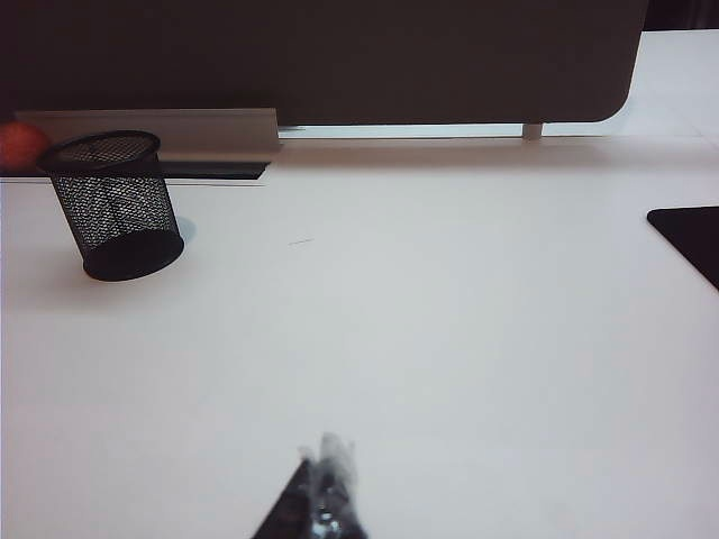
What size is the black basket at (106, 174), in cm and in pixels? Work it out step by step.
True size ≈ 12.8 cm
Edges: (94, 135), (128, 278)
Apparent size = √((128 − 94)² + (278 − 135)²) = 147 px
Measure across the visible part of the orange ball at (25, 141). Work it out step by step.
True size ≈ 5.9 cm
Edges: (25, 124), (25, 170)
Apparent size = 170 − 124 = 46 px
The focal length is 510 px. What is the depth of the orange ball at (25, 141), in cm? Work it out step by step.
Distance from the camera = focal length × true size ÷ apparent size = 510 × 5.9 ÷ 46 = 65.4 cm
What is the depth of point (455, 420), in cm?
28.8
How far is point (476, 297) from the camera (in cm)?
38.4
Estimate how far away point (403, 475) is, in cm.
26.1
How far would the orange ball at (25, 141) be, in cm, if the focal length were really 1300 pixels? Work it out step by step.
Distance from the camera = focal length × true size ÷ apparent size = 1300 × 5.9 ÷ 46 = 166.7 cm
